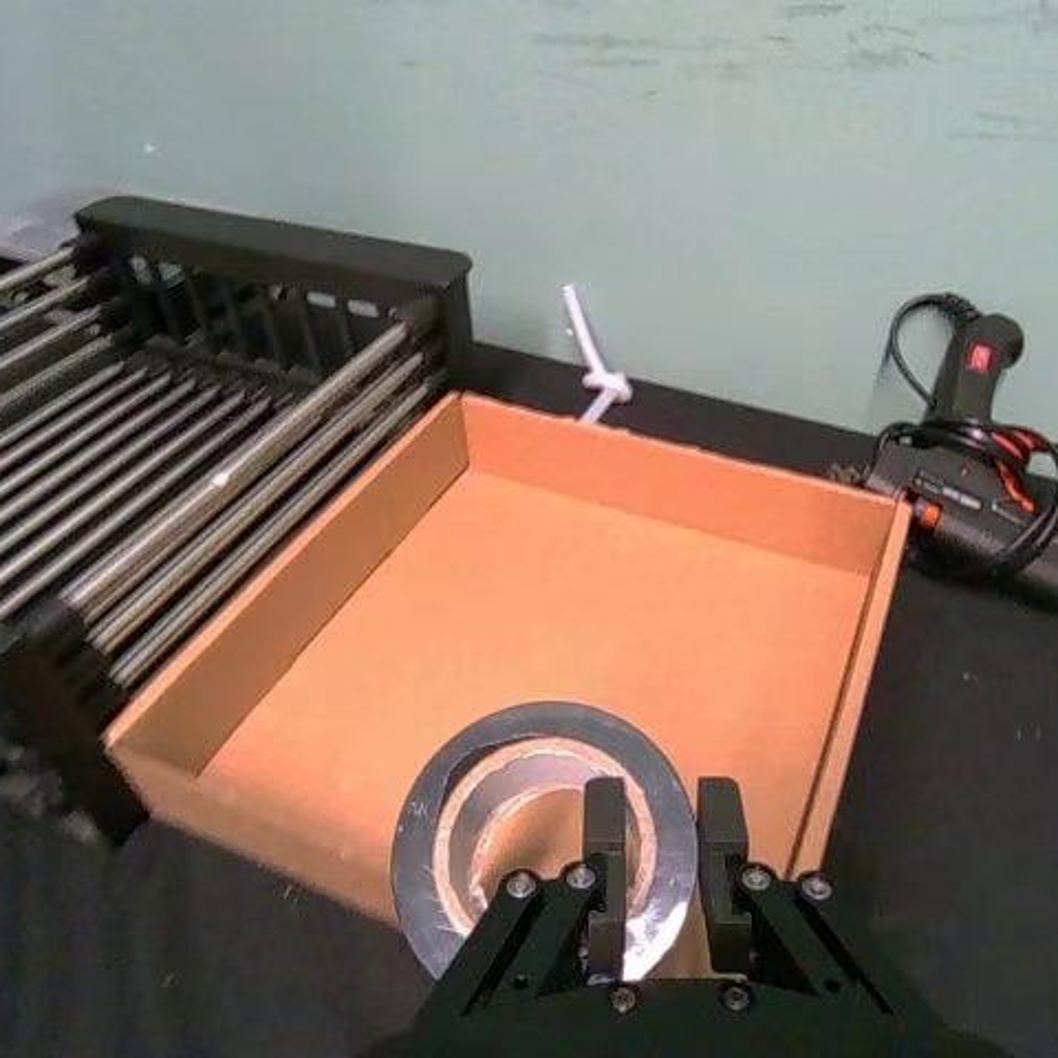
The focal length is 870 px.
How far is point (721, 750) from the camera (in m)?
0.291
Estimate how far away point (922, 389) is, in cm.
39.2
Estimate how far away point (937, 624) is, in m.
0.337
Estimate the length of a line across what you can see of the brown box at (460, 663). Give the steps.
Actual size: about 20.2 cm
Edges: (230, 605), (847, 761)
Size in pixels = sqrt((847 - 230)^2 + (761 - 605)^2) = 636 px
